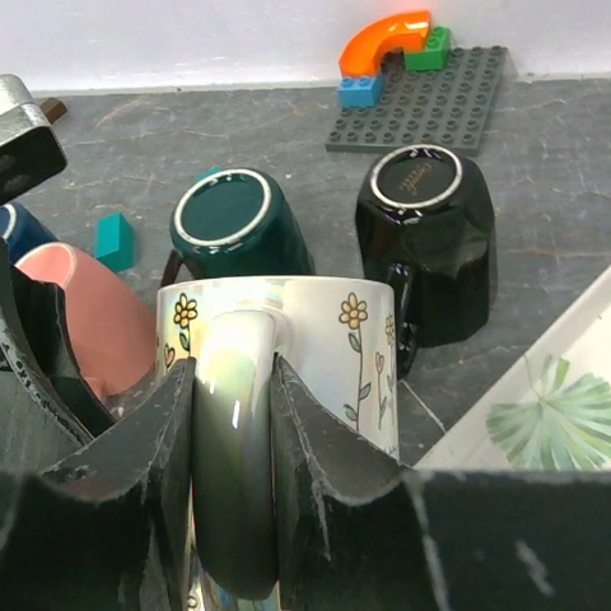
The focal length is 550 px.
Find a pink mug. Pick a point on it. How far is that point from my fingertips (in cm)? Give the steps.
Where the fingertips would meet: pixel (233, 369), depth ≈ 15.0 cm
Pink mug: pixel (108, 315), depth ≈ 38.1 cm
Forward = object depth - fingertip depth = 38.1 - 15.0 = 23.1 cm
Right of the fingertips ≈ -8.9 cm
Down from the fingertips ≈ -1.1 cm
Total distance = √(forward² + right² + down²) = √(23.1² + (-8.9)² + (-1.1)²) = 24.8 cm
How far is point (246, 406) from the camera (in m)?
0.123
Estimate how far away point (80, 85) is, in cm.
72.8
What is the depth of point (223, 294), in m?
0.169
